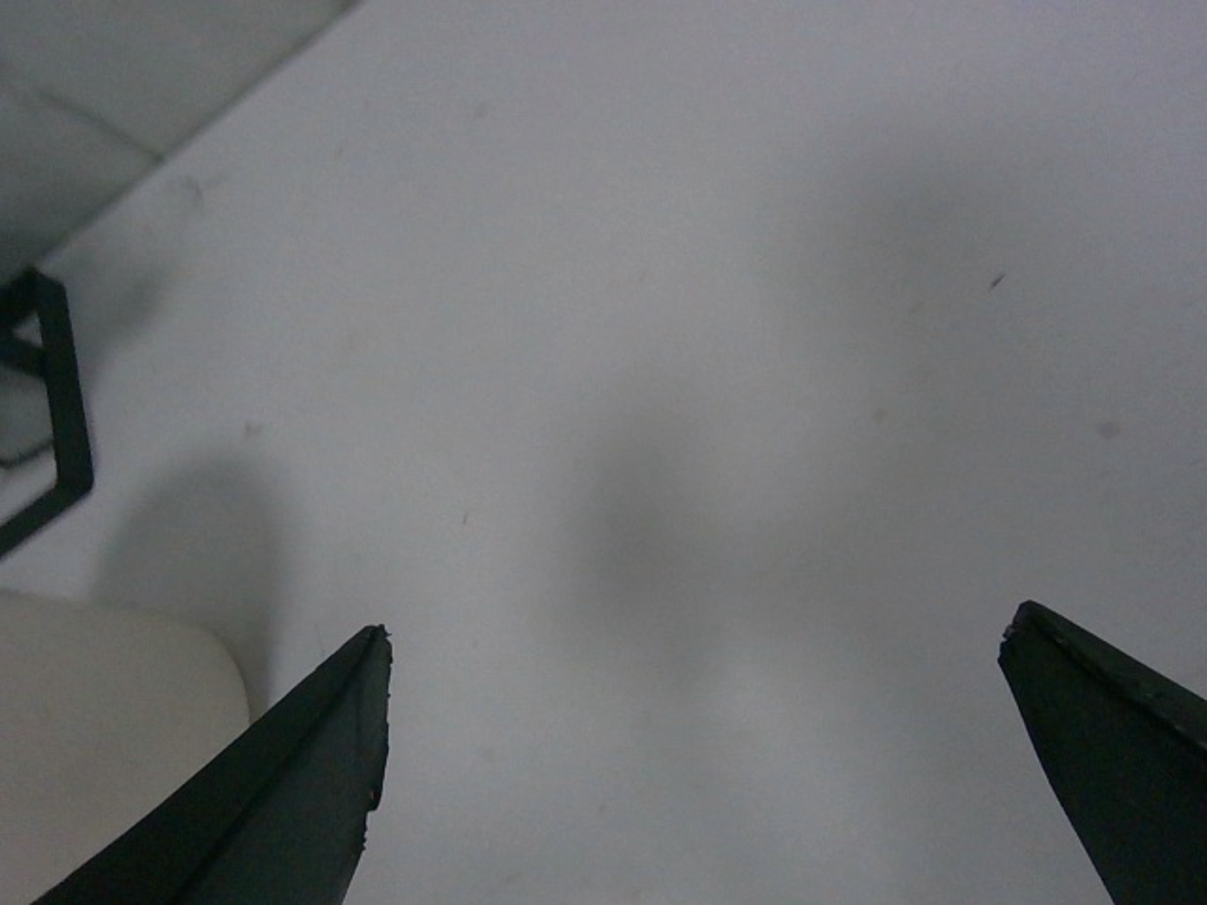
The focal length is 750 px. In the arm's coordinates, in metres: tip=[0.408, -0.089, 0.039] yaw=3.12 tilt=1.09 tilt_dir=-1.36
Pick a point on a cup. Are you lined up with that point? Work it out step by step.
Cup: pixel (93, 753)
Where the gripper would land if it went straight down: (804, 747)
Error right in the image ≈ -0.159 m
Error up in the image ≈ -0.004 m
Image right, in the arm's axes = (cos(yaw), sin(yaw)) = (cos(3.12), sin(3.12)) = (-1.000, 0.022)
Image up, in the arm's axes = (-sin(yaw), cos(yaw)) = (-0.022, -1.000)
Move = error right * image right + error up * image up = -0.159 * (-1.000, 0.022) + (-0.004) * (-0.022, -1.000) = (0.159, 0.001) m
Goal = tip + move = (0.408, -0.089) + (0.159, 0.001) = (0.567, -0.088) m
Length of the move = sqrt(0.159^2 + 0.001^2) = 0.159 m
Lined up (within 0.02 m)? 0.159 >= 0.02, so no
